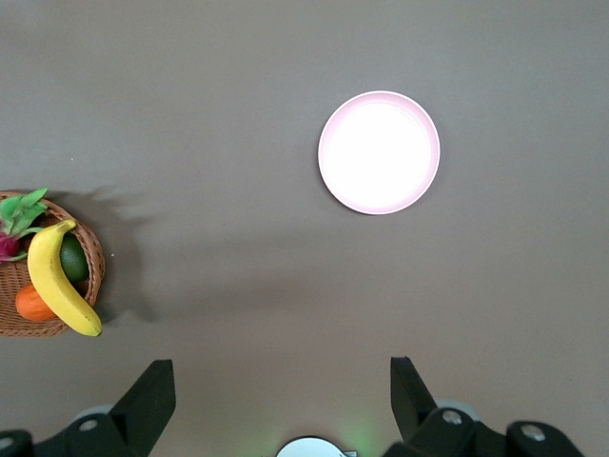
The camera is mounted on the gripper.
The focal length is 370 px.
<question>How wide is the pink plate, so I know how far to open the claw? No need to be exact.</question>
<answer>roughly 8 inches</answer>
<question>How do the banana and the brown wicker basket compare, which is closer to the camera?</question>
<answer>the banana</answer>
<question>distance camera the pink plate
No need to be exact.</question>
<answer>roughly 24 inches</answer>
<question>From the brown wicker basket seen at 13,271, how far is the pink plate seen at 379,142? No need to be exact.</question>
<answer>roughly 27 inches</answer>
